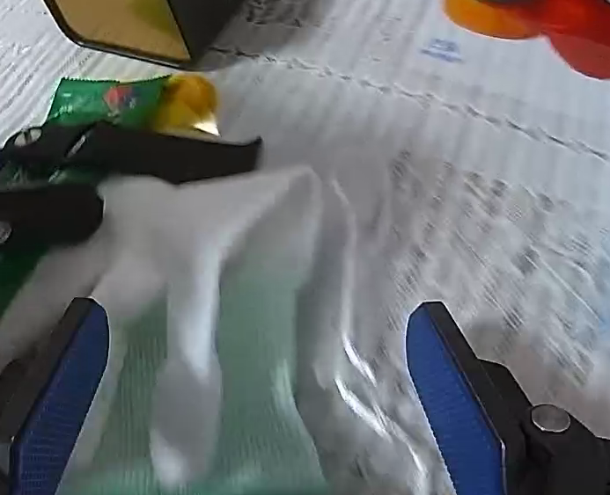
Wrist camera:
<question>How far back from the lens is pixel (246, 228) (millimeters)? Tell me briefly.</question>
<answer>Depth: 153 mm.</answer>
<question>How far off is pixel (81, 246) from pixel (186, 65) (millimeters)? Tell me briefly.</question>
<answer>Somewhere around 91 mm.</answer>
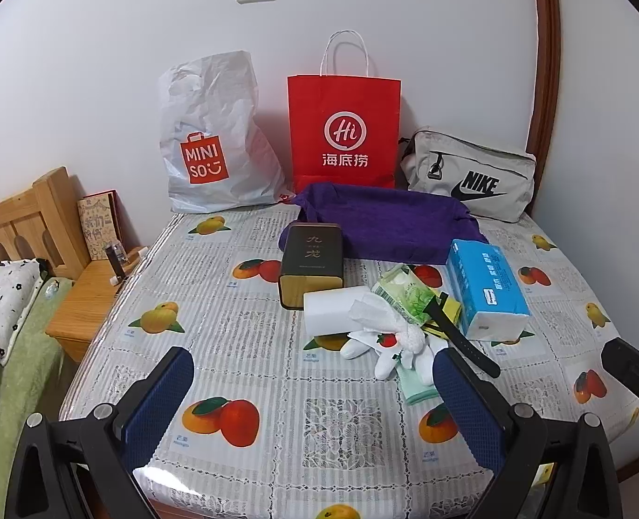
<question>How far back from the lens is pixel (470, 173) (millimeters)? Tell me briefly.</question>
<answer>Depth: 561 mm.</answer>
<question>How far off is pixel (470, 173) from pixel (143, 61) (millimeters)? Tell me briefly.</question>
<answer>Somewhere around 851 mm.</answer>
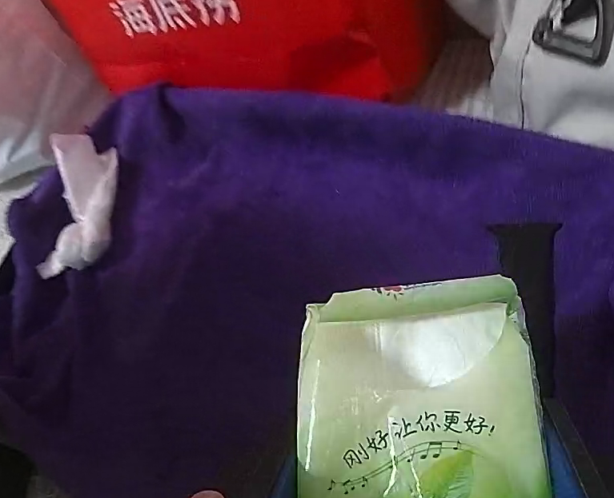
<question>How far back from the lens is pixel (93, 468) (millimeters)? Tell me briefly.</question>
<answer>Depth: 191 mm.</answer>
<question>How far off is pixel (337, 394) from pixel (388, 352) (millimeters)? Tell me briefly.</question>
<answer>Somewhere around 15 mm.</answer>
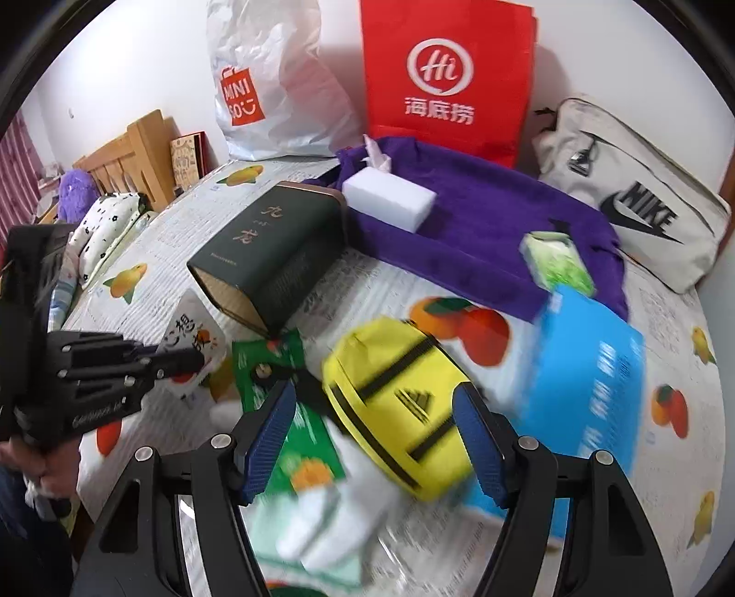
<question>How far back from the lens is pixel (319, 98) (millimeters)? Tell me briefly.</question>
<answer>Depth: 317 mm.</answer>
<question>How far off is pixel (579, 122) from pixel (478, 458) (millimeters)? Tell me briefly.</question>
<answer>Somewhere around 419 mm.</answer>
